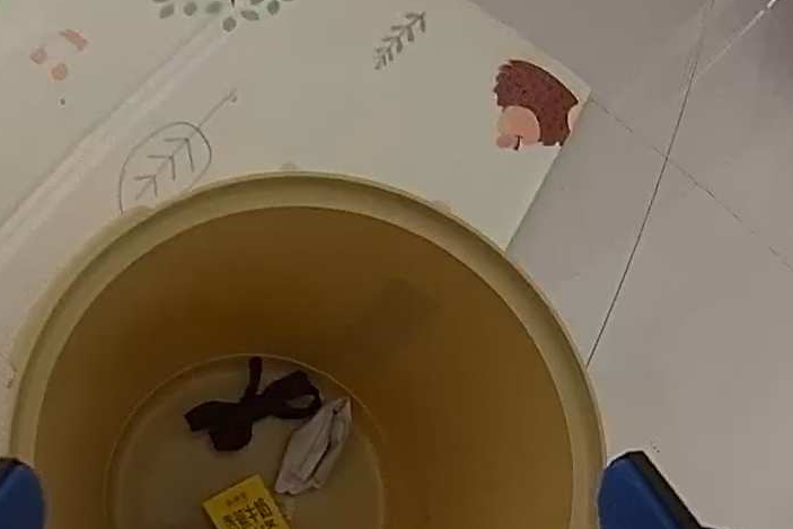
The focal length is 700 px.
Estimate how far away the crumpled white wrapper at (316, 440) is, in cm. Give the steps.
Physical size ≈ 9.0 cm
Edge pixels: (288, 495), (340, 397)
Size in the image = √((340 − 288)² + (495 − 397)²) = 111 px
Depth = focal length × physical size ÷ size in the image = 700 × 9.0 ÷ 111 = 56.8 cm
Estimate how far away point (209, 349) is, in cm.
52.7
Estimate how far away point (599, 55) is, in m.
0.853
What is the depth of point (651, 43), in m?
0.898
